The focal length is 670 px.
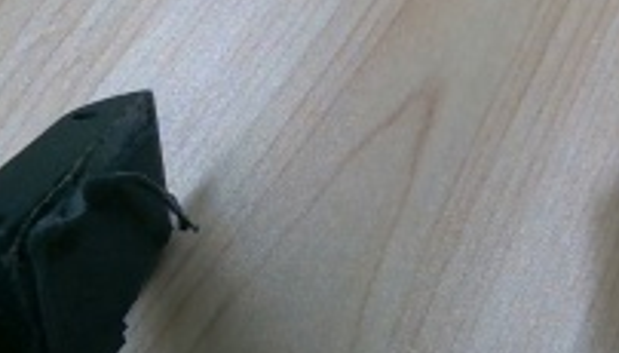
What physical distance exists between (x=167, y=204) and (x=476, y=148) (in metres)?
0.048

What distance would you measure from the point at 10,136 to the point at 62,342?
5.4 cm

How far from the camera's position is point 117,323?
8.0 centimetres

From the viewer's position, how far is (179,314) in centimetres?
9.8

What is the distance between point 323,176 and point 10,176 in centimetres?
4.6

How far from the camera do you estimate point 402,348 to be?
9.3cm

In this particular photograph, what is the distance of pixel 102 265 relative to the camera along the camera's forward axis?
0.077 metres

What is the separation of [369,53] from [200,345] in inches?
2.11

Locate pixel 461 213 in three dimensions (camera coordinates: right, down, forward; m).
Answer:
(0.023, 0.006, 0.100)

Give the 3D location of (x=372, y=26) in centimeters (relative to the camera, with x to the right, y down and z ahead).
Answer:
(1.1, -2.6, 11.4)

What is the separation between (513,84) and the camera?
108 millimetres

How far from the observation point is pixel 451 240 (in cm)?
9.9

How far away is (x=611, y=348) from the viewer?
9.1 centimetres

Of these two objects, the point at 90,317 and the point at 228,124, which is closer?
the point at 90,317

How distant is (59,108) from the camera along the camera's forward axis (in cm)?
11.3

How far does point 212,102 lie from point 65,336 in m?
0.051

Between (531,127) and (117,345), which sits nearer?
(117,345)

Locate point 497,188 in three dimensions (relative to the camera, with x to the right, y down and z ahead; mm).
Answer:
(29, 2, 101)

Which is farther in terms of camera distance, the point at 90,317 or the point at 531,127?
the point at 531,127

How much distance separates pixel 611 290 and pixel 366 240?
37mm

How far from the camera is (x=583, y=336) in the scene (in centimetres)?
9.2
